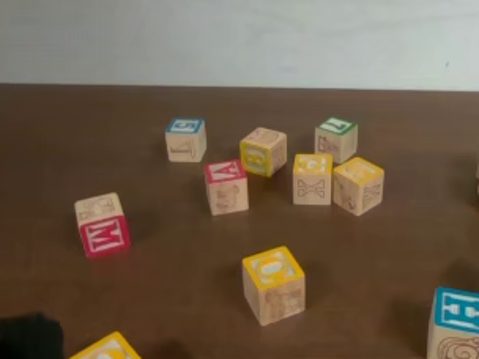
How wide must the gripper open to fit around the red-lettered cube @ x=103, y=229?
0.030 meters

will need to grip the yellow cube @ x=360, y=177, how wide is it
0.039 meters

